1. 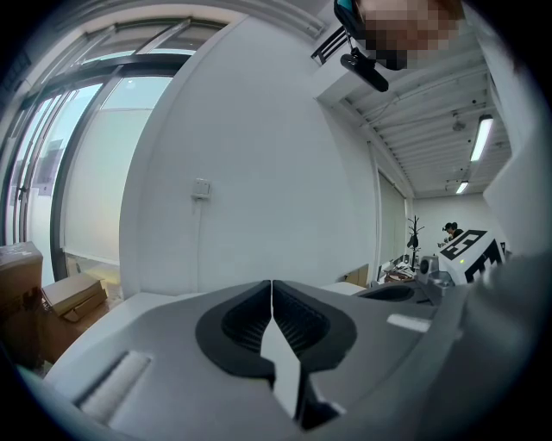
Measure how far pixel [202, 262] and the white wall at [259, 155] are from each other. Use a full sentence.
Going straight from pixel [202, 262] to the white wall at [259, 155] covers 63.9 centimeters.
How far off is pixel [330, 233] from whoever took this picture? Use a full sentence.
From the viewpoint of this photo, pixel [330, 233] is 94.6 centimeters away.
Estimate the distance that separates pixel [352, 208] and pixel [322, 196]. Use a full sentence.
Pixel [322, 196] lies at a distance from pixel [352, 208] of about 44.3 centimeters.
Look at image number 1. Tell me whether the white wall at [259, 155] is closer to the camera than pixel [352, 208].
Yep
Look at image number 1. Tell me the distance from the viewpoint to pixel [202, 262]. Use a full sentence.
The distance from the camera to pixel [202, 262] is 54.4 centimeters.
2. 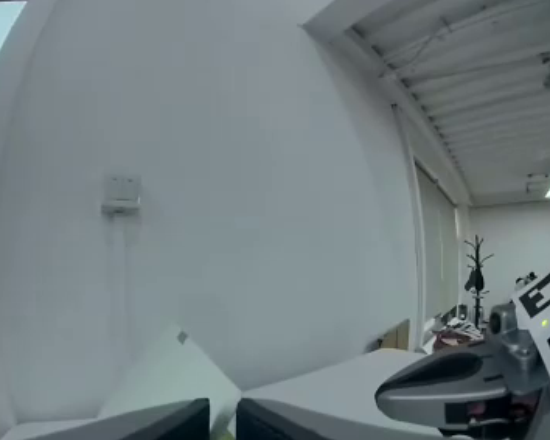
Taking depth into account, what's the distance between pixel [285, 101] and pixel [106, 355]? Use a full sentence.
The distance from pixel [285, 101] to pixel [106, 355] is 102.4 centimeters.
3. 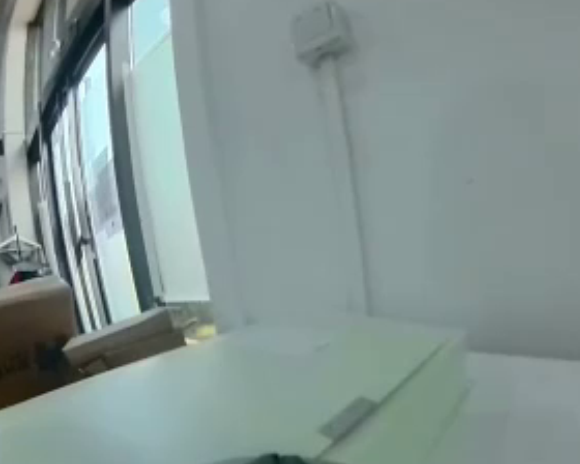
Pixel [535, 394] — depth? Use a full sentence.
Measured from the camera, pixel [535, 394] is 20.0 centimeters away.
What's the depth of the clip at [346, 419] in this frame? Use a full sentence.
The range from the camera to the clip at [346, 419] is 12.9 centimeters.
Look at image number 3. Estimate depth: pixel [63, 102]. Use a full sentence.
The camera depth at pixel [63, 102] is 222.5 centimeters.
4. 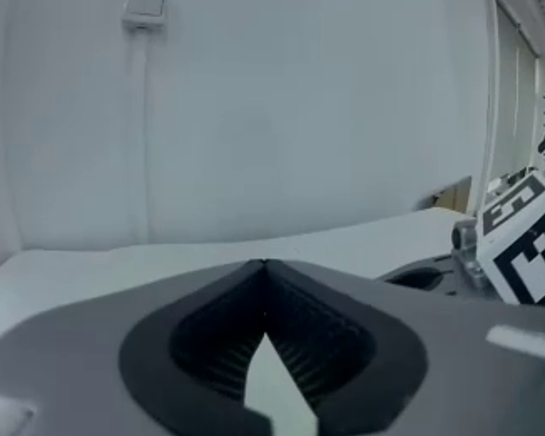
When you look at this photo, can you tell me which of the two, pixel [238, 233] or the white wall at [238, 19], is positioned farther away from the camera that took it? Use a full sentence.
Comparing pixel [238, 233] with the white wall at [238, 19], the object at greater depth is pixel [238, 233].
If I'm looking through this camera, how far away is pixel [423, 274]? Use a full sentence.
The camera depth at pixel [423, 274] is 21.1 centimeters.
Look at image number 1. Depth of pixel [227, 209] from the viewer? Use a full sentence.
Pixel [227, 209] appears at a camera distance of 61.3 centimeters.
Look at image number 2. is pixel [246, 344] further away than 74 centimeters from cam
Nope
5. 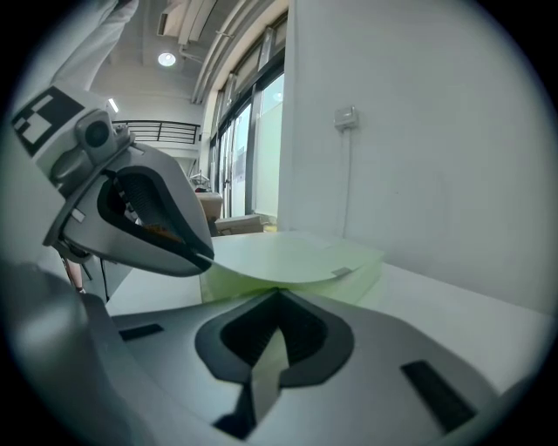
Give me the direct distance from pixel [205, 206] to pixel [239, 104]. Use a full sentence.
A straight line from pixel [205, 206] to pixel [239, 104] would be 217.8 centimeters long.
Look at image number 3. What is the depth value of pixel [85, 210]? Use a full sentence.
Measured from the camera, pixel [85, 210] is 197.1 centimeters away.
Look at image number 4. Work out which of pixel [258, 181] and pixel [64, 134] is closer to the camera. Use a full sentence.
From the camera's viewpoint, the closer of pixel [258, 181] and pixel [64, 134] is pixel [64, 134].
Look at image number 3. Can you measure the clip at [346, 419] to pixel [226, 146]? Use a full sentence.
Measured in 3D, the distance from the clip at [346, 419] to pixel [226, 146] is 59.7 centimeters.
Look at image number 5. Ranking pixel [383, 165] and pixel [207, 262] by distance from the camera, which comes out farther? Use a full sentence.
Between pixel [383, 165] and pixel [207, 262], the one lying at greater depth is pixel [383, 165].
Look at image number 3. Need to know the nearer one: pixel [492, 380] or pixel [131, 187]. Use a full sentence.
From the camera's viewpoint, the closer of pixel [492, 380] and pixel [131, 187] is pixel [492, 380].
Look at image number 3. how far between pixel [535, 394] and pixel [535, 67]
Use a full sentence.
The distance from pixel [535, 394] to pixel [535, 67] is 36.8 centimeters.
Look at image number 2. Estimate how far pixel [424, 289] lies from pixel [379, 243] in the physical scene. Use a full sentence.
Going straight from pixel [379, 243] to pixel [424, 289] covers 84.4 centimeters.
